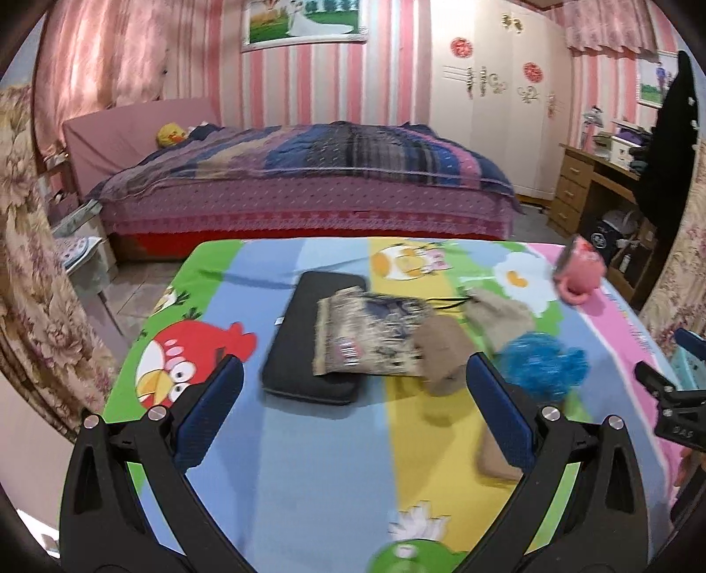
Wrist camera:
The 3D distance between the surface at <511, 252> and the surface at <363, 468> comes to 376 millimeters.
The estimated distance from the surface at <317, 388> to the surface at <182, 272> is 270 millimeters.
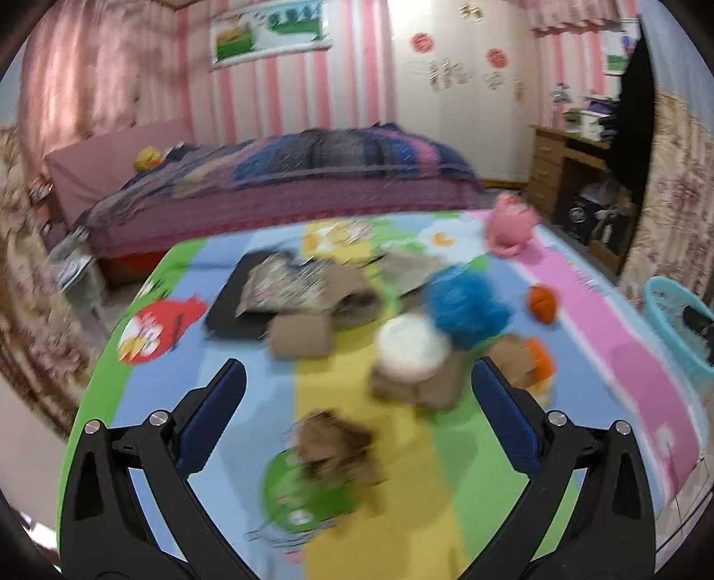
The 3D distance between the surface at <248, 71> and the surface at <252, 403> comes to 3181 millimeters.
The estimated distance from the surface at <450, 205> to the surface at <262, 190> is 770 millimeters.
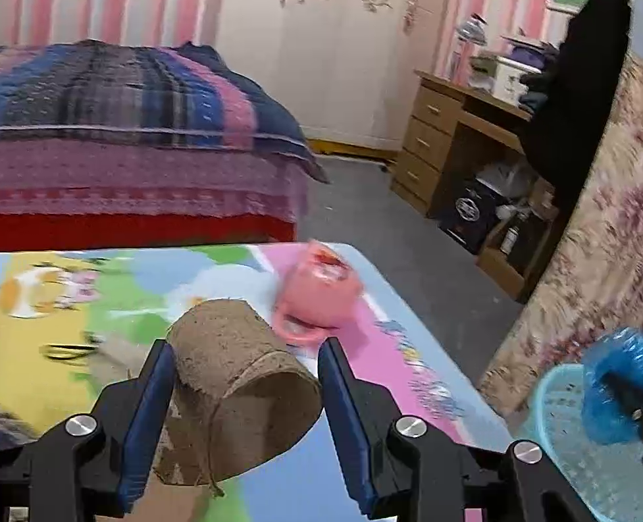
The 3D distance between the surface at <186, 234> and the surface at <83, 351> comes to 830 millimeters.
The estimated distance from the surface at <123, 397> to the surface at <568, 122> is 1581 millimeters.
